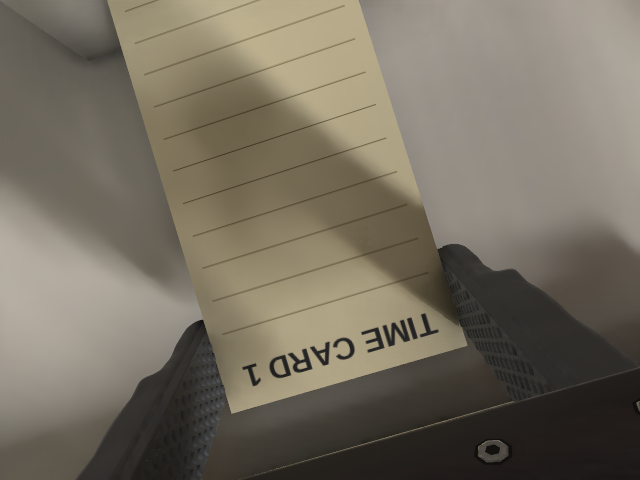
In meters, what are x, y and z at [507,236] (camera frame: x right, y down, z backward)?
(0.085, -0.002, -0.223)

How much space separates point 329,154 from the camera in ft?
0.55

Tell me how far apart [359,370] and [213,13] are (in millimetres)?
134

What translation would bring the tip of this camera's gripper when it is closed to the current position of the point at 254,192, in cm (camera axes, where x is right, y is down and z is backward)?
(-2.7, -4.4, 1.4)

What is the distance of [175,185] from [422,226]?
87 millimetres

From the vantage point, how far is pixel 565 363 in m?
0.09

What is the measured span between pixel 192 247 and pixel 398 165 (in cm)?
7.7

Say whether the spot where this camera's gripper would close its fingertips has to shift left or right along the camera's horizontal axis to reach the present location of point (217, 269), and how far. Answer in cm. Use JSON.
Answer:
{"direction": "left", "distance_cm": 4.0}

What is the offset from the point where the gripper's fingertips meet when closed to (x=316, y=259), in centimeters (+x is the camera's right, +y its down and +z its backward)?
(-0.5, -2.0, 1.6)

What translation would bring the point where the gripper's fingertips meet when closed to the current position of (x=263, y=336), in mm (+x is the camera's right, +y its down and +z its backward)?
(-24, 6, 14)

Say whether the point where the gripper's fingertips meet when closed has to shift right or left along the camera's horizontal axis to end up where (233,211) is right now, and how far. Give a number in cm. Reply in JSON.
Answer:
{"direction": "left", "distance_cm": 3.4}

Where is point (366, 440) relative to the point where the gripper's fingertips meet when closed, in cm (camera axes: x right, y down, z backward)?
(1.8, 6.6, -4.4)

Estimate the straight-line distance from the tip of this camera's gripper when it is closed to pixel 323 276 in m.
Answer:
0.02

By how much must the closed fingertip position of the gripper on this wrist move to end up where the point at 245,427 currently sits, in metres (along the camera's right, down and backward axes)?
(-0.039, 0.061, -0.048)

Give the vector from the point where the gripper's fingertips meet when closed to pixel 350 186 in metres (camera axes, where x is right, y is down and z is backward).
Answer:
(0.006, -0.045, 0.016)

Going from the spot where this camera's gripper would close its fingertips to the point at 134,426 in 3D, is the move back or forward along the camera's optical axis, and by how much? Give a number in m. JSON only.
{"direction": "back", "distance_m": 0.064}

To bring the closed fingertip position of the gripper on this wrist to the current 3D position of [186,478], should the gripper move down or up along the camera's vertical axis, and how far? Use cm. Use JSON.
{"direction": "down", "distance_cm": 3.3}

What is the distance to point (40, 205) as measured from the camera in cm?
23.8

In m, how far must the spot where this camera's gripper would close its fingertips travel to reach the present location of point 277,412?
0.07

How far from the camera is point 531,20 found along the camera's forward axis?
22.2 cm
